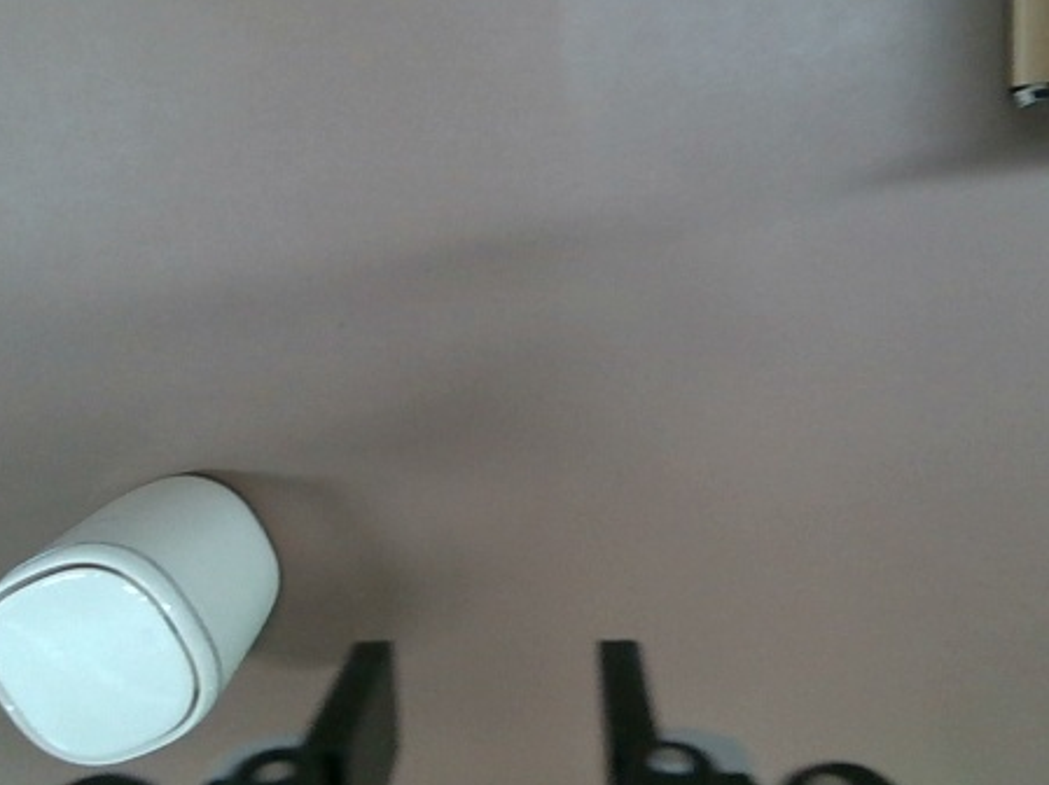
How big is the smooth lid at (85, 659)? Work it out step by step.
Real size ≈ 11.7 cm
Endpoints: (31, 579), (144, 748)
Size in pixels = √((144 - 31)² + (748 - 579)²) = 203 px
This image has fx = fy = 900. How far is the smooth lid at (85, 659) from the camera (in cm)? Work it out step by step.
Depth = focal length · real size / size in pixels = 900 · 11.7 / 203 = 51.9 cm
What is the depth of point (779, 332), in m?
0.561
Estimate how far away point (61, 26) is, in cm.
54.1
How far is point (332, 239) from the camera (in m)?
0.565
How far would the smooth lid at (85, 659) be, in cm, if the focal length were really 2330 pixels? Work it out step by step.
Depth = focal length · real size / size in pixels = 2330 · 11.7 / 203 = 134.3 cm
